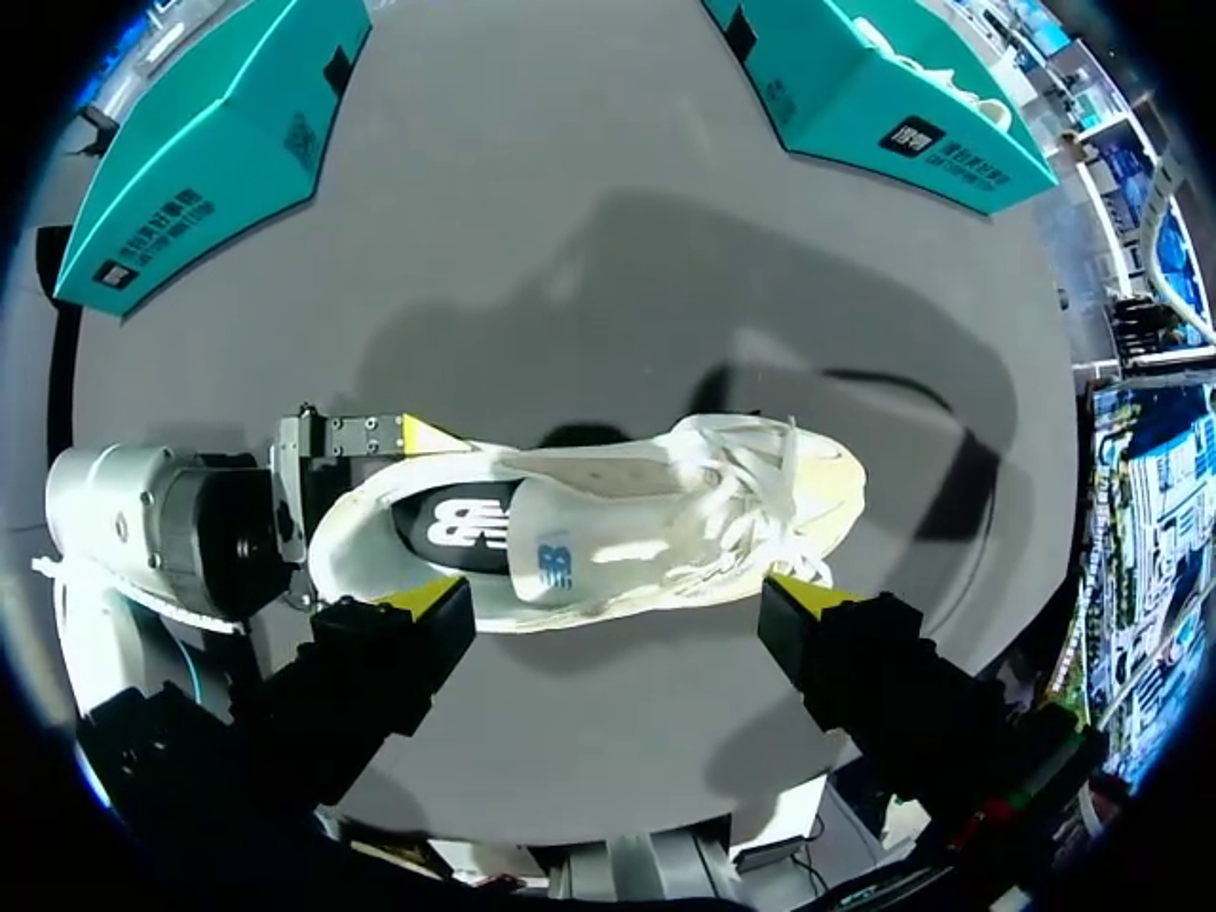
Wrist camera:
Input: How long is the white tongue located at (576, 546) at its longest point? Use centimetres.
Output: 6.4 cm
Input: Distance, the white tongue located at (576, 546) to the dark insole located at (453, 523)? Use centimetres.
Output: 7.7 cm
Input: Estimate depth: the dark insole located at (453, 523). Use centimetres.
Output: 19.0 cm
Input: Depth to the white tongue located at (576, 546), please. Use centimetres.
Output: 15.3 cm
